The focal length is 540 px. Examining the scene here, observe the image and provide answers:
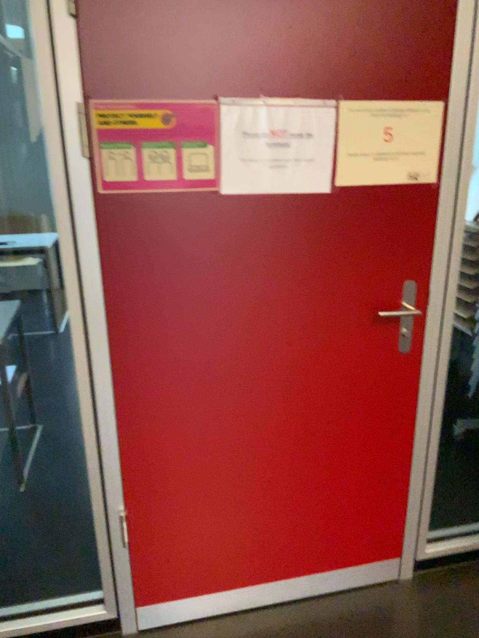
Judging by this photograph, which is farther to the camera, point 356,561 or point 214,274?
point 356,561

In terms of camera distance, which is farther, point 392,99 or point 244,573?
point 244,573

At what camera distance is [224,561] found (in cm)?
176

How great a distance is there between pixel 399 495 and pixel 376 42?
142 cm

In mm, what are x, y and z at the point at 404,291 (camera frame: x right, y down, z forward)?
(492, -61, 1593)

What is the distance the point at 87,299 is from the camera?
1.40 meters

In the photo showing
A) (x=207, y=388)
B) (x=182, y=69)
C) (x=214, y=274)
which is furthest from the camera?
(x=207, y=388)

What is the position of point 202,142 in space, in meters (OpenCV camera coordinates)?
(-0.09, -0.42, 1.33)

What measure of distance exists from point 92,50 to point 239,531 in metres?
1.44

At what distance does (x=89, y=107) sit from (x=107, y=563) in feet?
4.34

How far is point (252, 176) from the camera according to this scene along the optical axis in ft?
4.55

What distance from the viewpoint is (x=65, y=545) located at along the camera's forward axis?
6.98ft

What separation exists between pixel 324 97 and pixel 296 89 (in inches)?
3.0

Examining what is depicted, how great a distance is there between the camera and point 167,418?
1.55 metres

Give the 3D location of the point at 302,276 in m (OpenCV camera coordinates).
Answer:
(0.18, -0.10, 1.50)

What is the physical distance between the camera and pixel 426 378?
1714 mm

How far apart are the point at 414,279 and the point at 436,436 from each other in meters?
0.61

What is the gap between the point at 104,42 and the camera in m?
1.22

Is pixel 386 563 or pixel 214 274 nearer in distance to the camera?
pixel 214 274

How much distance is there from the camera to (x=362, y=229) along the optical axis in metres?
1.50

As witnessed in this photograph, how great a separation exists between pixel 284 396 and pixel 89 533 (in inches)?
45.3

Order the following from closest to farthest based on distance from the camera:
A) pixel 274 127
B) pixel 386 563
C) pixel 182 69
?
pixel 182 69 < pixel 274 127 < pixel 386 563

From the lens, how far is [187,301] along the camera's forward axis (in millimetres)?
1453
